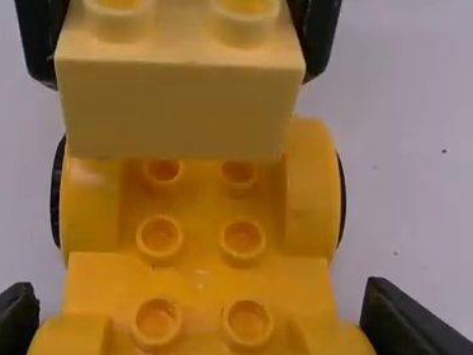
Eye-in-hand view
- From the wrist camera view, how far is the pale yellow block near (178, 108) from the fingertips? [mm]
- ~43 millimeters.
